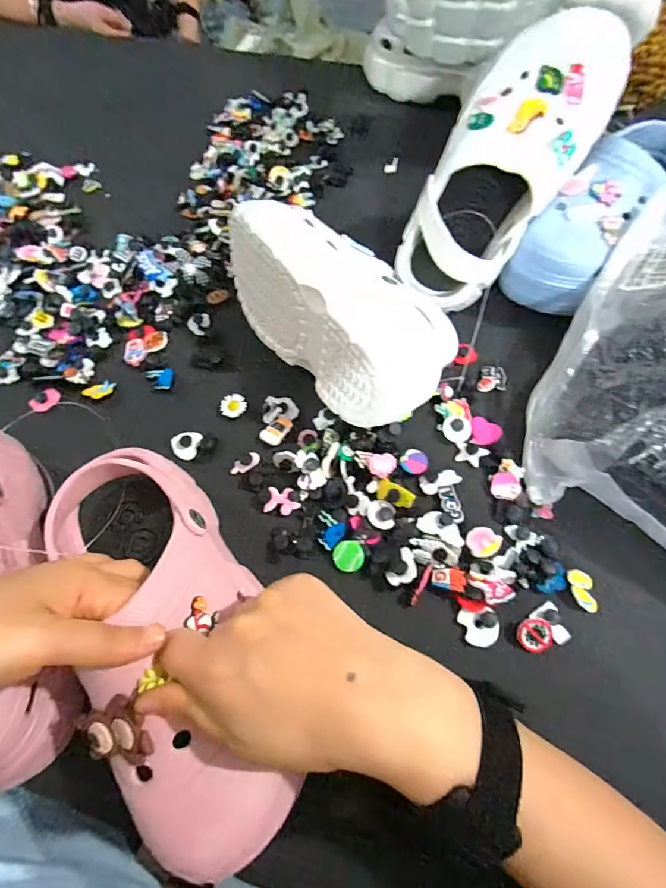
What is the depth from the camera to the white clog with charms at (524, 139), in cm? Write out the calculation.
Edge pixels: (608, 11), (410, 287)
Physical span parallel to the image plane: about 30.4 cm
Span in pixels = sqrt((608 - 410)^2 + (287 - 11)^2) = 340 px
Focal length: about 440 px
Depth = focal length * physical span / span in pixels = 440 * 30.4 / 340 = 39.3 cm
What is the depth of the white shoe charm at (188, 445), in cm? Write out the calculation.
Edge pixels: (170, 440), (202, 440)
Physical span parallel to the image plane: about 2.9 cm
Span in pixels = 202 - 170 = 32 px
Depth = focal length * physical span / span in pixels = 440 * 2.9 / 32 = 39.9 cm
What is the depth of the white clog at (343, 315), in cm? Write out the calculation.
Edge pixels: (230, 221), (434, 394)
Physical span parallel to the image plane: about 24.1 cm
Span in pixels = sqrt((434 - 230)^2 + (394 - 221)^2) = 267 px
Depth = focal length * physical span / span in pixels = 440 * 24.1 / 267 = 39.7 cm
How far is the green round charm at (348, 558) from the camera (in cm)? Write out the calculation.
Edge pixels: (348, 539), (348, 573)
Physical span parallel to the image plane: about 2.7 cm
Span in pixels = 573 - 539 = 34 px
Depth = focal length * physical span / span in pixels = 440 * 2.7 / 34 = 34.9 cm
